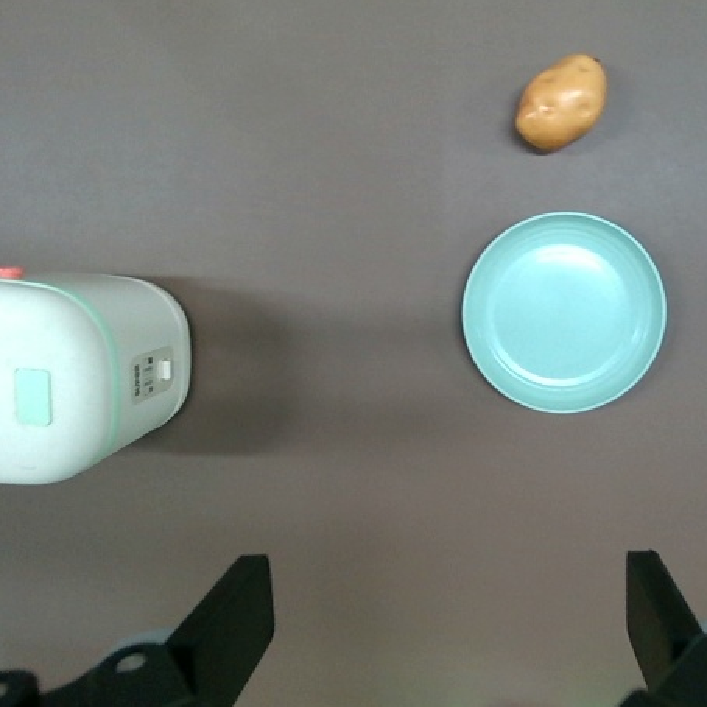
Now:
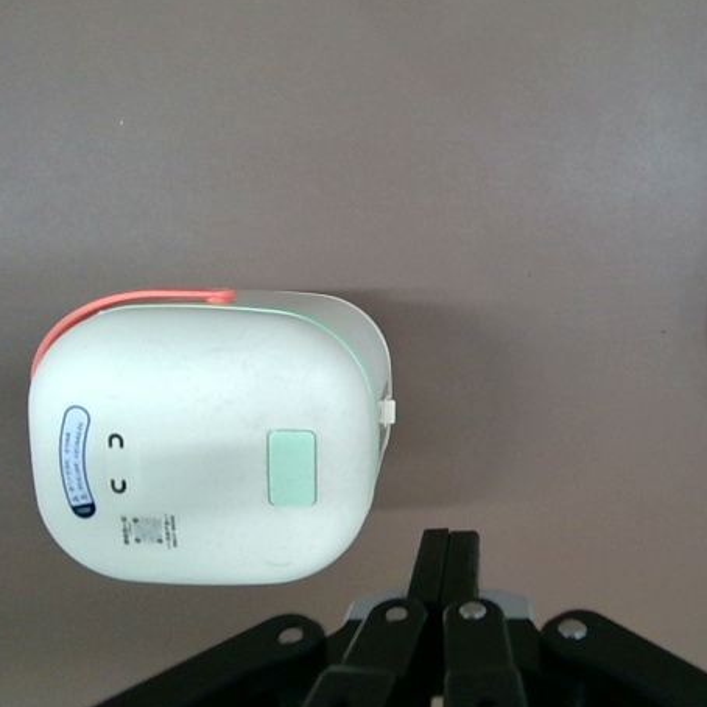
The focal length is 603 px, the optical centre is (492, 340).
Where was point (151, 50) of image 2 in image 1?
[13, 85]
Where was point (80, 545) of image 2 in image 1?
out of view
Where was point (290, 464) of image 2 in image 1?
[31, 393]
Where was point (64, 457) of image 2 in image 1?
out of view
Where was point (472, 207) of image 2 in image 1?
[258, 215]
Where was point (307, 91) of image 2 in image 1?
[131, 120]
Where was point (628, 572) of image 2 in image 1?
[393, 522]
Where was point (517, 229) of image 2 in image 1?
[294, 233]
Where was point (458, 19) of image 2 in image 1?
[245, 66]
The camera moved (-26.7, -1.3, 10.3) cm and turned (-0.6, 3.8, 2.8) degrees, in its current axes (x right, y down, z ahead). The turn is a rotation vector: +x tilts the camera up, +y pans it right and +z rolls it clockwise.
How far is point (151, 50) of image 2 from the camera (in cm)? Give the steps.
Same point in image 1: (13, 85)
Lens distortion: small
With the camera's turn undone = (13, 85) rotated by (0.6, -3.8, -2.8) degrees = (-72, 89)
Disparity in x = -72 - 151 = -223 px
Pixels from centre = -72 - 492 = -564 px
Depth = (focal length * move right - pixels from centre * move ahead) / disparity = (603 * (-26.7) - (-564) * 10.3) / (-223) = (-16100.1 - (-5809.2)) / (-223) = -10290.9 / (-223) = 46.1 cm
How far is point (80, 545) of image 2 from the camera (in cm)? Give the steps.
Same point in image 1: out of view, so can't triangulate
Estimated depth ≈ 32.9 cm
